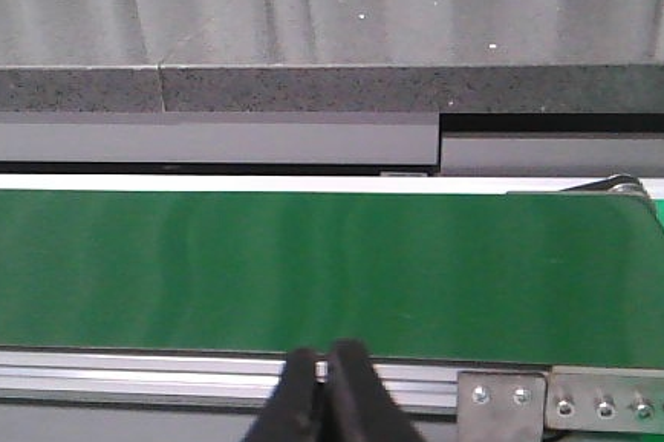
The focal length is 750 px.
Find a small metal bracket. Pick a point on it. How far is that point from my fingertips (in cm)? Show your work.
Where the fingertips would meet: at (334, 401), depth ≈ 11.7 cm
Small metal bracket: at (499, 404), depth ≈ 29.4 cm
Forward = object depth − fingertip depth = 29.4 − 11.7 = 17.7 cm
Right of the fingertips ≈ 6.5 cm
Down from the fingertips ≈ 4.9 cm
Total distance = √(forward² + right² + down²) = √(17.7² + 6.5² + 4.9²) = 19.5 cm
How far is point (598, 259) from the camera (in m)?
0.36
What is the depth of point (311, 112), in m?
0.59
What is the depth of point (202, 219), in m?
0.41
